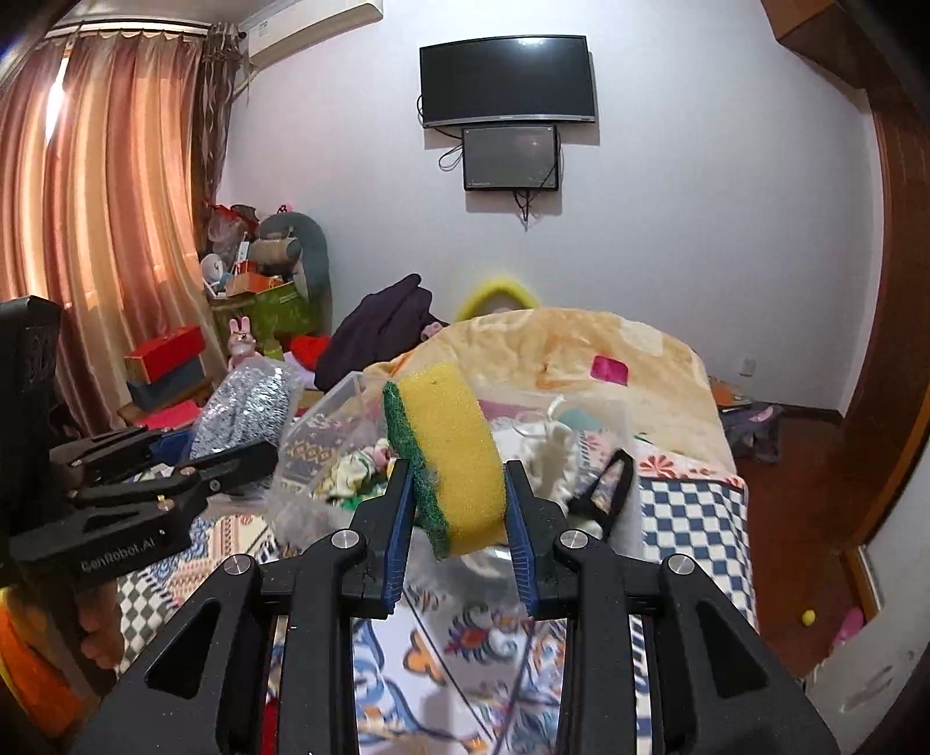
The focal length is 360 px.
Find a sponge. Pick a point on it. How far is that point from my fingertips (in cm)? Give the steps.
Where the fingertips would meet: at (458, 484), depth ≈ 12.9 cm
Sponge: at (450, 459), depth ≈ 11.0 cm
Ahead = object depth - fingertip depth = 11.0 - 12.9 = -1.9 cm
Right of the fingertips ≈ -0.3 cm
Down from the fingertips ≈ -1.4 cm
Straight-line distance = √(ahead² + right² + down²) = √((-1.9)² + (-0.3)² + (-1.4)²) = 2.4 cm
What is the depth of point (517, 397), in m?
0.296
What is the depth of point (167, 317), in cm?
134.5
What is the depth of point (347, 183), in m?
1.511
